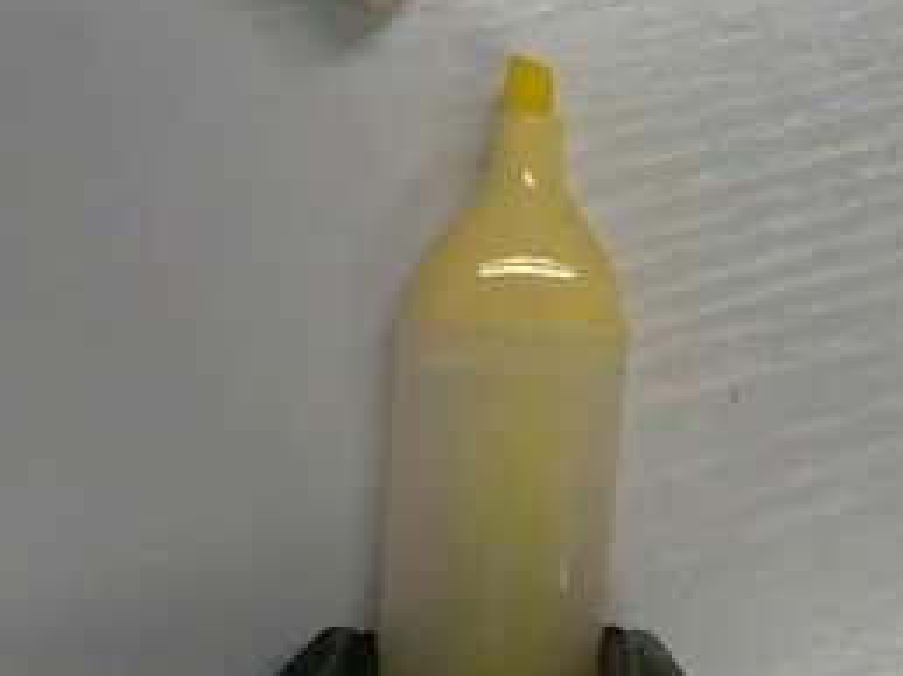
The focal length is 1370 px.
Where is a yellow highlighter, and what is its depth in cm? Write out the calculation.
Position in the image: (512, 330)
Edges: (387, 540), (607, 554)
Apparent span = √((607 - 387)² + (554 - 540)²) = 220 px
Actual span ≈ 2.3 cm
Distance from the camera = focal length × actual span / apparent span = 1370 × 2.3 / 220 = 14.3 cm
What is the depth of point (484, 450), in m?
0.137
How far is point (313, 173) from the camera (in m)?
0.143
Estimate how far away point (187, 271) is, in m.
0.144
